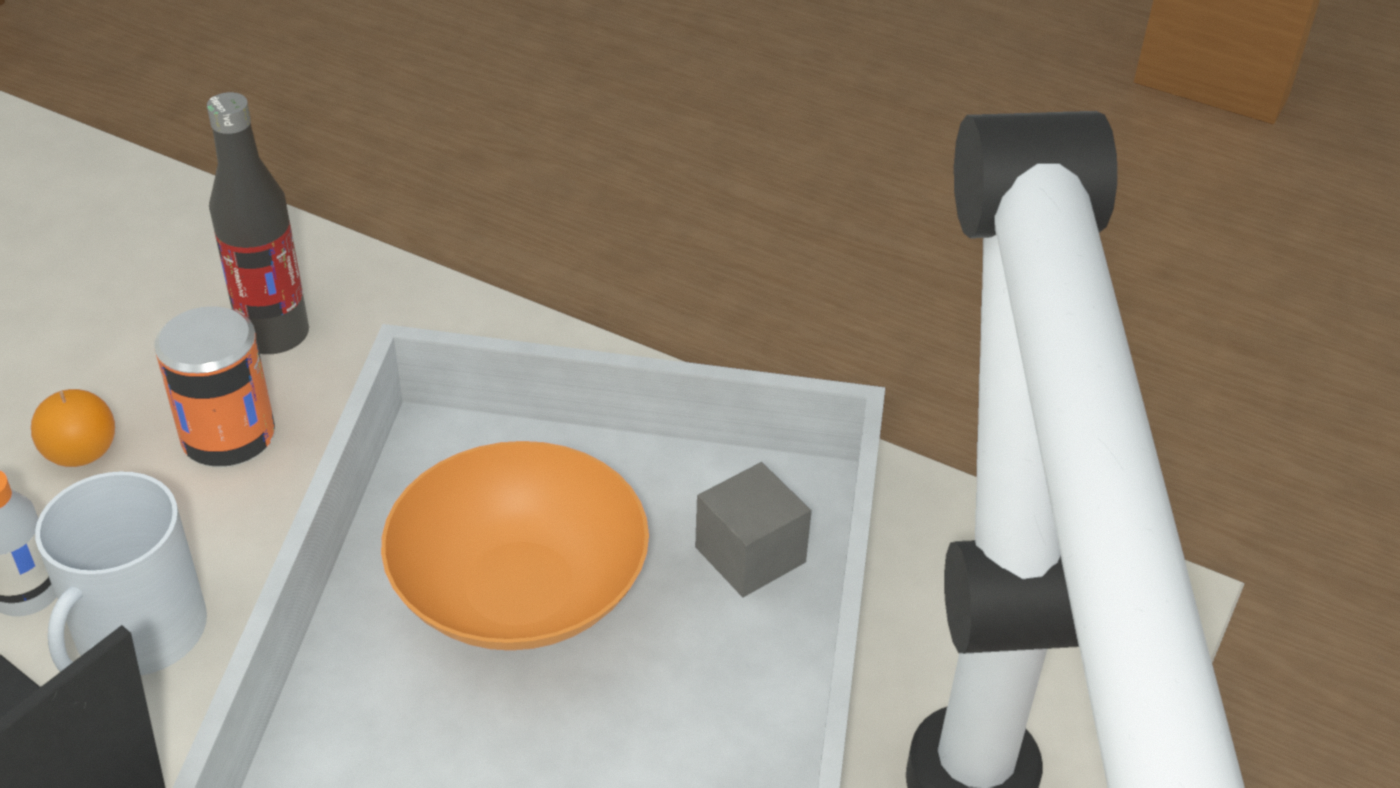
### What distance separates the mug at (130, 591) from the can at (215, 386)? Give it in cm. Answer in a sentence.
The straight-line distance between the mug at (130, 591) and the can at (215, 386) is 20 cm.

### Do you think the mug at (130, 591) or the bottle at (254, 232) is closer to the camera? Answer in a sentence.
Comparing the mug at (130, 591) and the bottle at (254, 232), the smaller distance from the camera belongs to the mug.

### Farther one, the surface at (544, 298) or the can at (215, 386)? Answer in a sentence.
Between the surface at (544, 298) and the can at (215, 386), the object deeper in the scene is the surface at (544, 298).

